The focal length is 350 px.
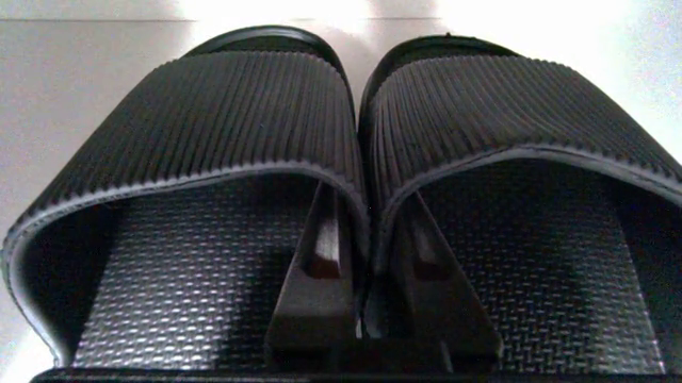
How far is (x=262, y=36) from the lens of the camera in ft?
0.588
